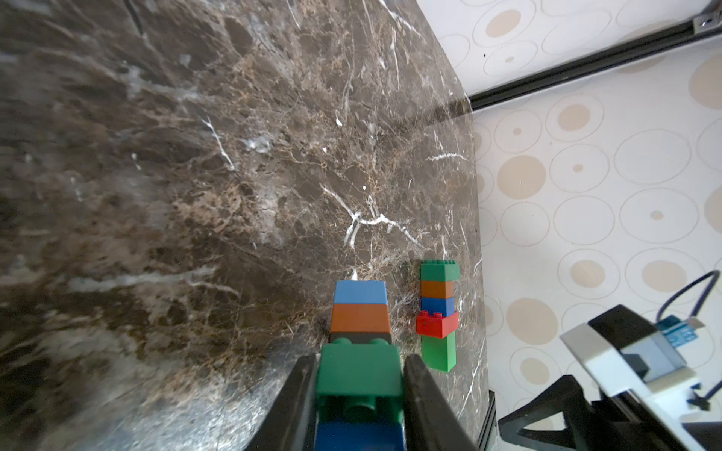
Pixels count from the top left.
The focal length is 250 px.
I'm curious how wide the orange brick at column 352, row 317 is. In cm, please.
Approximately 1.2cm.
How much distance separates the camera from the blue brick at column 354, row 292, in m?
Somewhere near 0.124m.
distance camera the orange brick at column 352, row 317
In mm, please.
Depth: 112mm.
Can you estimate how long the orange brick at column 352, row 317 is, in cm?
Looks like 2.5cm.
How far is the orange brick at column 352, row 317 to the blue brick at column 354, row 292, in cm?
I get 1.4cm.
